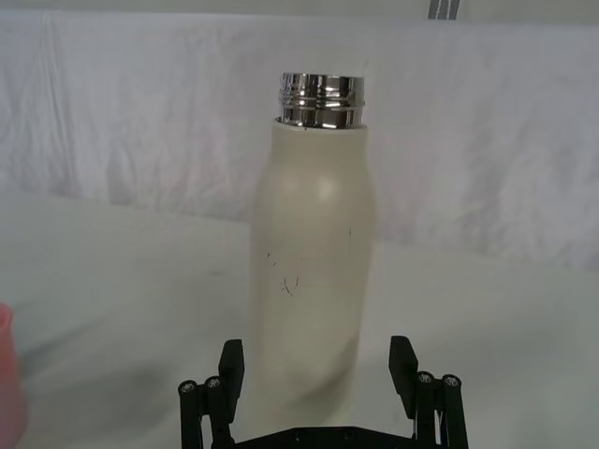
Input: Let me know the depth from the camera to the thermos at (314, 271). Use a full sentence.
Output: Looking through the camera, the thermos at (314, 271) is about 16.4 centimeters away.
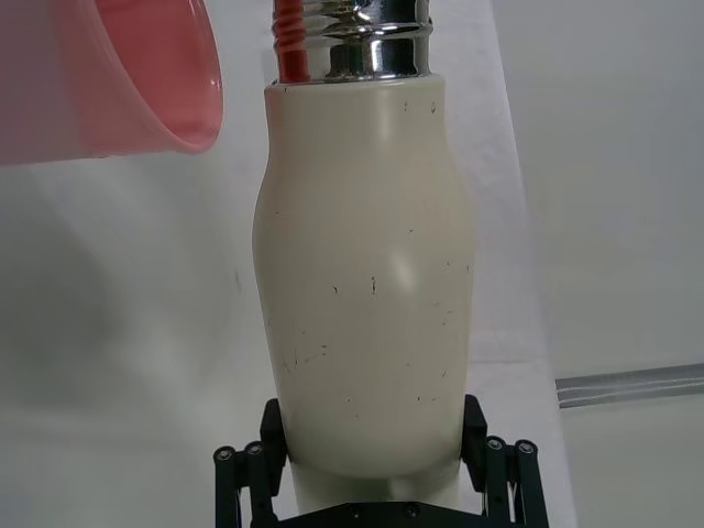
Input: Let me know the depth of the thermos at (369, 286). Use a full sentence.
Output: Looking through the camera, the thermos at (369, 286) is about 11.7 centimeters away.
